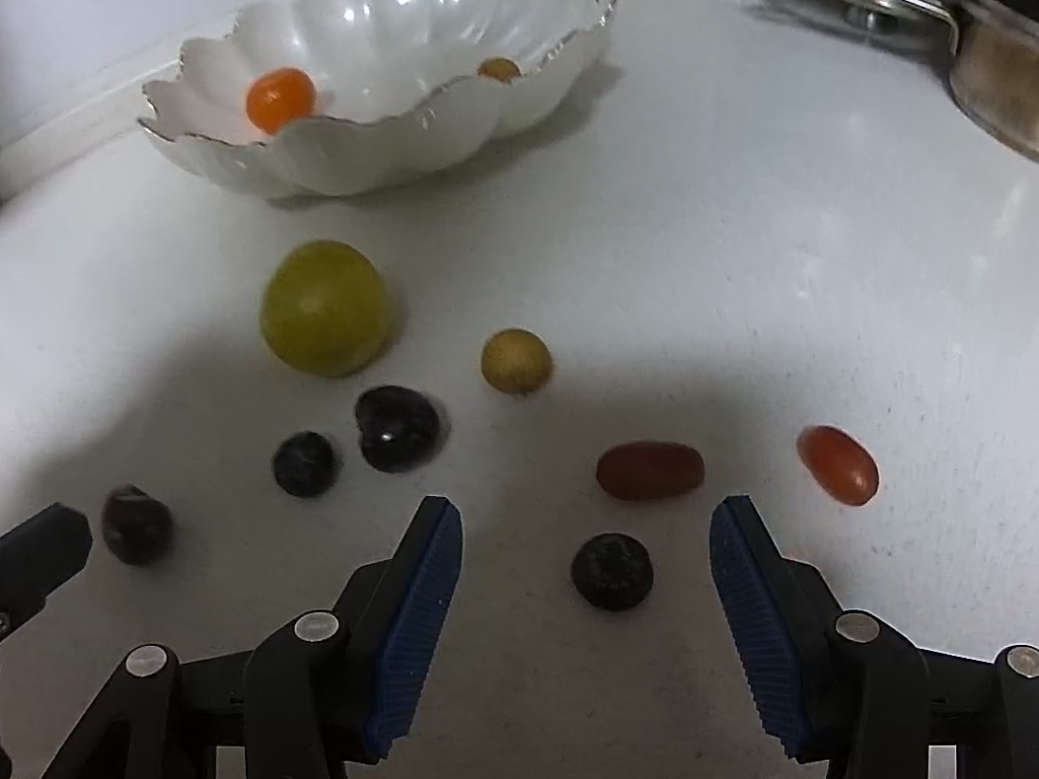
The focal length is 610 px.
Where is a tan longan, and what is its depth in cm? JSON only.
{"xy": [515, 361], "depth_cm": 19.3}
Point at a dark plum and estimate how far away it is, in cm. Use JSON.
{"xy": [614, 571], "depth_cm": 15.1}
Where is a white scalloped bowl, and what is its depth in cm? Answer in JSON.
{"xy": [340, 152], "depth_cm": 22.5}
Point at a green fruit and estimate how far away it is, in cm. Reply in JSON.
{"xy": [326, 310], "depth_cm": 18.4}
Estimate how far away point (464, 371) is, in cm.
21.1
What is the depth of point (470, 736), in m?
0.133
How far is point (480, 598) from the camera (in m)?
0.159
